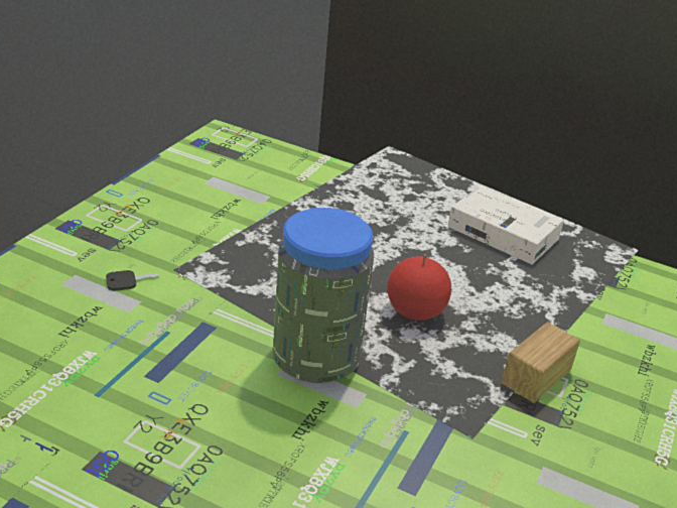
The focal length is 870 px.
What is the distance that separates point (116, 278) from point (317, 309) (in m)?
0.240

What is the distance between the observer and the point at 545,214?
0.948 meters

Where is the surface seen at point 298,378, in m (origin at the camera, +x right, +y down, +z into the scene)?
(-0.033, 0.104, 0.728)

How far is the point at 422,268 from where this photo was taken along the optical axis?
791 mm

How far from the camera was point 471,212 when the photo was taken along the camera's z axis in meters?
0.938

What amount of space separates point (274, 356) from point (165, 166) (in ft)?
1.184

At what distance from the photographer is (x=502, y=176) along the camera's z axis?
1.352m

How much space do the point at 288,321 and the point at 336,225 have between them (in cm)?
8.7

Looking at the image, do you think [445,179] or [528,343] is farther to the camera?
[445,179]

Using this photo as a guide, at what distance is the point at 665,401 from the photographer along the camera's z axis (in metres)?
0.752

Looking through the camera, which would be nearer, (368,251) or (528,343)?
(368,251)

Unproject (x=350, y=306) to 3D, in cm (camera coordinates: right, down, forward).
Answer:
(0.9, 4.2, 69.0)

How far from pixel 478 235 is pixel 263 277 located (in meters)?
0.244

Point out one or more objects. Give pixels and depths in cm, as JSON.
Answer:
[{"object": "box", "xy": [506, 224], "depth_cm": 92.3}, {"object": "block", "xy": [540, 362], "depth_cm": 72.5}, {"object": "key", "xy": [125, 279], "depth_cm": 82.6}, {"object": "jar", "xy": [321, 293], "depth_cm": 67.5}]

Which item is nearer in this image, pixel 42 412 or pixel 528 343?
pixel 42 412

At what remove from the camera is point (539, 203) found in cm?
134.4

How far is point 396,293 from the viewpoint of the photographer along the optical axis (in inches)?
31.20

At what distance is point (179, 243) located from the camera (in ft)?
2.918
